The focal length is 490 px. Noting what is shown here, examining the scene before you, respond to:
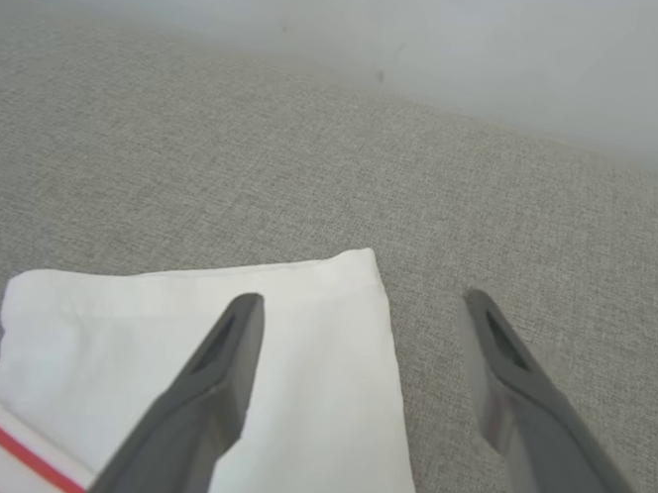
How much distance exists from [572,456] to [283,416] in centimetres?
9.8

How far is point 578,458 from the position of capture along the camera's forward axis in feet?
0.207

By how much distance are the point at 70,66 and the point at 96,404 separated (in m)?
0.198

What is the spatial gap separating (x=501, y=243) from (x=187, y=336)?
0.121 meters

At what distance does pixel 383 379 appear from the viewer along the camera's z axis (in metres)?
0.152

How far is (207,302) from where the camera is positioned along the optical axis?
173 millimetres

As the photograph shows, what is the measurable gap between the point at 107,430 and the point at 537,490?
0.418 ft

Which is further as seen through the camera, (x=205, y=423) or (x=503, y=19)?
(x=503, y=19)

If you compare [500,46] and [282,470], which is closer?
[282,470]

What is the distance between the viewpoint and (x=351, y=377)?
15.2 centimetres

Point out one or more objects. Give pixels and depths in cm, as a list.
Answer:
- pale wall (634, 49): 33.0 cm

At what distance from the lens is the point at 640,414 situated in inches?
5.50

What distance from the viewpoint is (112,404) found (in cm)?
15.0

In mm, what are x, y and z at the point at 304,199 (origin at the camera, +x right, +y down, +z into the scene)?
(-10, -19, 206)

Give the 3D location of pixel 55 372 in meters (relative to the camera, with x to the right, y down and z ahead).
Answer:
(-0.086, 0.040, 0.158)

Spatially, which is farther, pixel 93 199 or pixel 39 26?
pixel 39 26

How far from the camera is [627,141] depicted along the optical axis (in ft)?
1.228

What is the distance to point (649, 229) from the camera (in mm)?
191
